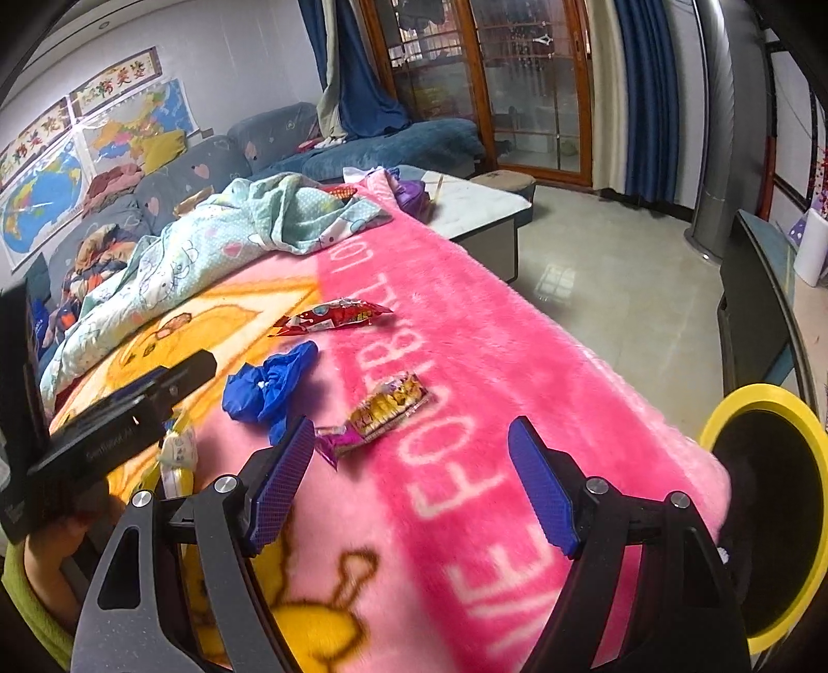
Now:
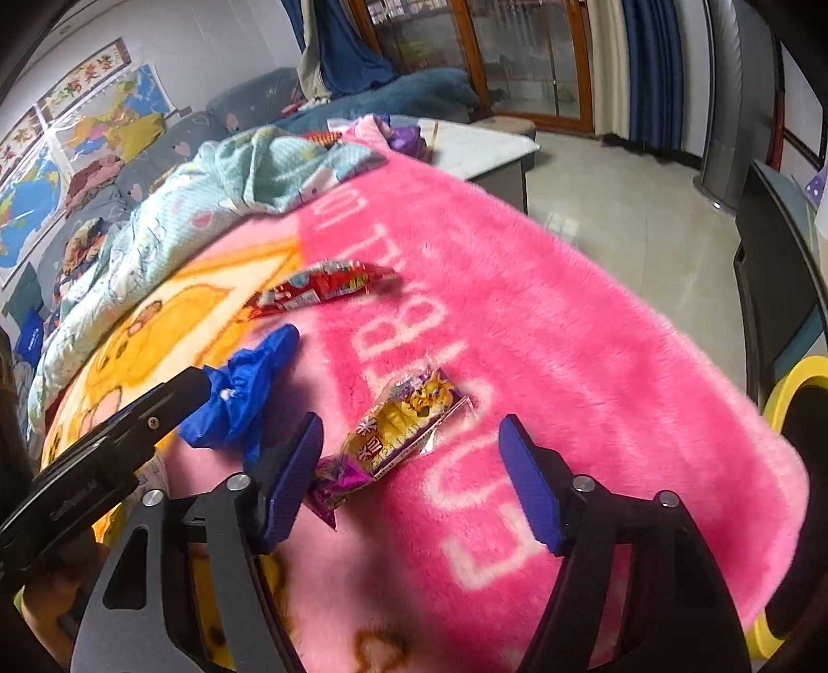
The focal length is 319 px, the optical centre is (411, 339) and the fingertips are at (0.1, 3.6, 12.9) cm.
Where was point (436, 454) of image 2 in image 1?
[408, 429]
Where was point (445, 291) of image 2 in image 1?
[424, 327]
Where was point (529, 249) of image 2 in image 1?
[489, 299]
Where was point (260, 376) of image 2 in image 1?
[292, 372]
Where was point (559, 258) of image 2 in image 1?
[509, 307]
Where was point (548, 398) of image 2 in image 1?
[486, 399]
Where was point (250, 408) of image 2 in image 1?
[282, 394]
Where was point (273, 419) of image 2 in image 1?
[295, 404]
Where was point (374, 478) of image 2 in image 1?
[365, 440]
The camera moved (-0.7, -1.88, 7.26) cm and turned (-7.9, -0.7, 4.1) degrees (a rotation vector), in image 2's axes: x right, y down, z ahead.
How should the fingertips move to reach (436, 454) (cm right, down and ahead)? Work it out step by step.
Match in image 1: (408, 429)
Lens distortion: small
Without the rotation = (408, 429) rotated by (7.9, 0.7, -4.1) degrees = (417, 383)
Parallax in y = 383 - 454 = -71 px
Pixels from centre = 383 - 339 = 44 px
Depth = (focal length · move down - pixels from centre · move ahead) / parallax = (319 · (-1.88) - 44 · 7.26) / (-71) = (-599.72 - 319.44) / (-71) = -919.16 / (-71) = 12.9 cm
Right of the camera ≈ 1.1 cm
Down from the camera ≈ 4.9 cm
Offset = (right, down, depth) - fingertips = (1.1, 4.9, 12.9) - (0.1, 3.6, 12.9) = (1.0, 1.3, 0.0) cm
Between the fingers? maybe
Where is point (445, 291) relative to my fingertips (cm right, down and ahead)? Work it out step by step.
Match in image 1: (424, 327)
Lens distortion: small
Without the rotation = (424, 327) rotated by (7.9, 0.7, -4.1) degrees = (426, 281)
Parallax in x = 426 - 445 = -19 px
Pixels from centre = 426 - 411 = 15 px
Depth = (focal length · move right - pixels from centre · move ahead) / parallax = (319 · (-0.7) - 15 · 7.26) / (-19) = (-223.3 - 108.9) / (-19) = -332.2 / (-19) = 17.5 cm
Right of the camera = (x - centre x) · depth / focal length = (445 - 411) · 17.5 / 319 = 1.9 cm
Down from the camera = (y - centre y) · depth / focal length = (291 - 339) · 17.5 / 319 = -2.6 cm
Offset = (right, down, depth) - fingertips = (1.9, -2.6, 17.5) - (0.1, 3.6, 12.9) = (1.8, -6.2, 4.6) cm
Between the fingers? no
